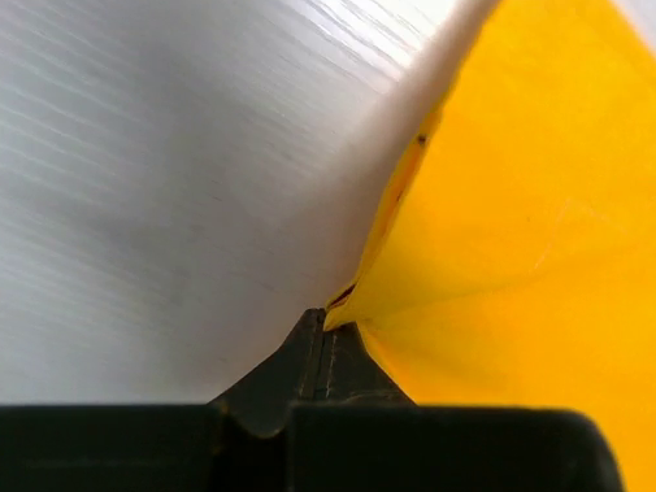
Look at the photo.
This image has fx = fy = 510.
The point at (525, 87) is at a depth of 14.1 cm.
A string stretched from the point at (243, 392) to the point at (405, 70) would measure 8.9 cm.
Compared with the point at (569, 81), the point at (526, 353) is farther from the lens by 4.8 cm.
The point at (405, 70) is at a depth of 13.0 cm.
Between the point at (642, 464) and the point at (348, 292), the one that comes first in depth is the point at (348, 292).
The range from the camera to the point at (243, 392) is 8.5 cm.
